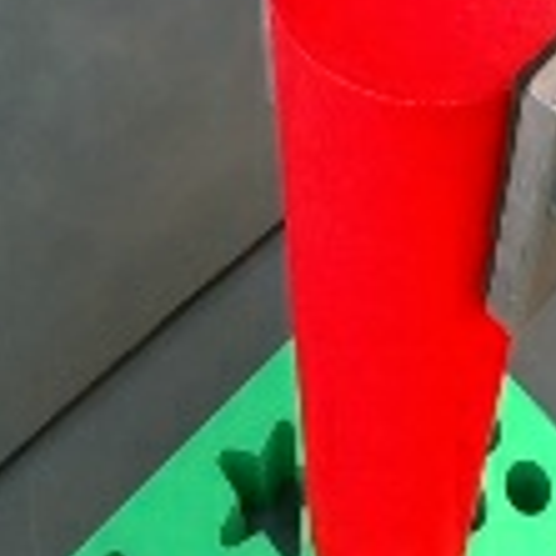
What is the distance between the camera and the surface at (328, 353), in centimeters? -> 15.9 cm
Give me the range from the camera to the surface at (293, 177). I need it in centimeters. -> 14.1 cm
Is the surface at (12, 498) more in the foreground than the surface at (473, 308)? -> No
What distance is there between the surface at (368, 212) and the surface at (293, 177), in centimeters? -> 1.8 cm
